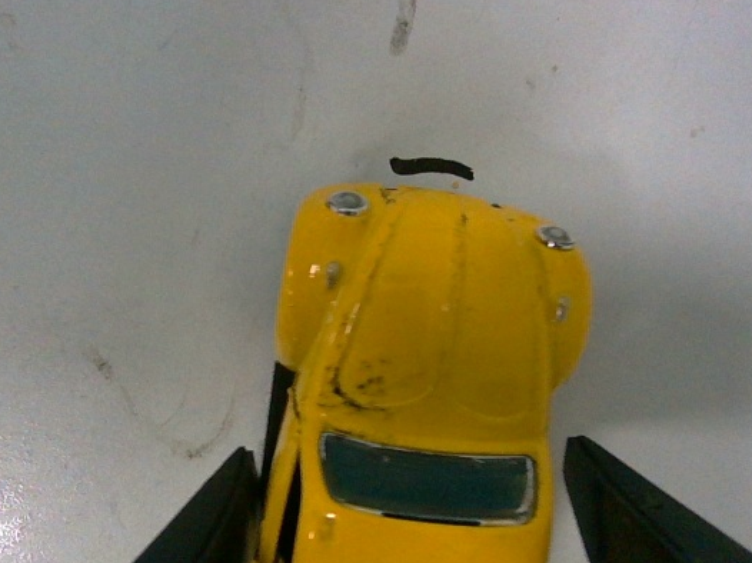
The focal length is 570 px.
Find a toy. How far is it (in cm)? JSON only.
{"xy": [433, 407], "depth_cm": 7.9}
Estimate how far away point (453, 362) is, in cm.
7.9
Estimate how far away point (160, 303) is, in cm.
10.0
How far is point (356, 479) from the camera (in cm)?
7.7
